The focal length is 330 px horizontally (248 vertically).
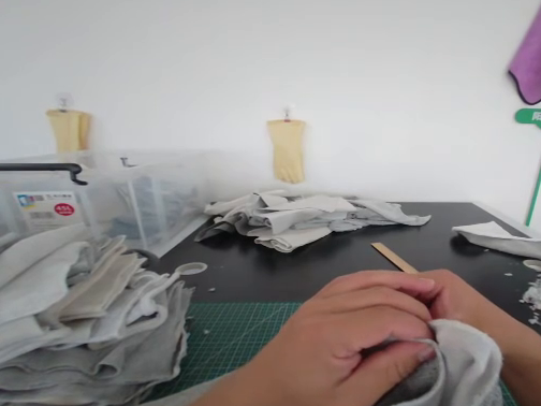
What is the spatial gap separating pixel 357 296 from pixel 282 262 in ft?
2.29

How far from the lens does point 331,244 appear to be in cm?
102.1

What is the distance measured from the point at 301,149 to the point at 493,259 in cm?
83.5

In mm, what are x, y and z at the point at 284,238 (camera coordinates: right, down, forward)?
(44, 119, 856)

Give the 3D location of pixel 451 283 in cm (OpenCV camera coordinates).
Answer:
(12.5, 7.6, 20.7)

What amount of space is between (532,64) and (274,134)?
3.188ft

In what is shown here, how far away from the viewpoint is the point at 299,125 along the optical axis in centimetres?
124.8

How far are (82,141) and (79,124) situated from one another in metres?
0.09

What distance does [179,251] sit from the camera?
3.104ft

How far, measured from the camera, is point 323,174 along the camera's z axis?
1253 millimetres

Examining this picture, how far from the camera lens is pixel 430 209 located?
1.14 metres

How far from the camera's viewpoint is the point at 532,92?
98.1 centimetres

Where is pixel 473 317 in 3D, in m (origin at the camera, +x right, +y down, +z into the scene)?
(0.127, 0.097, 0.183)

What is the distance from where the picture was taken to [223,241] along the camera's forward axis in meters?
1.03

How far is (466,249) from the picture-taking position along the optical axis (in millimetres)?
795

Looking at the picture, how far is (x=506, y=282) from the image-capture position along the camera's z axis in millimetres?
581
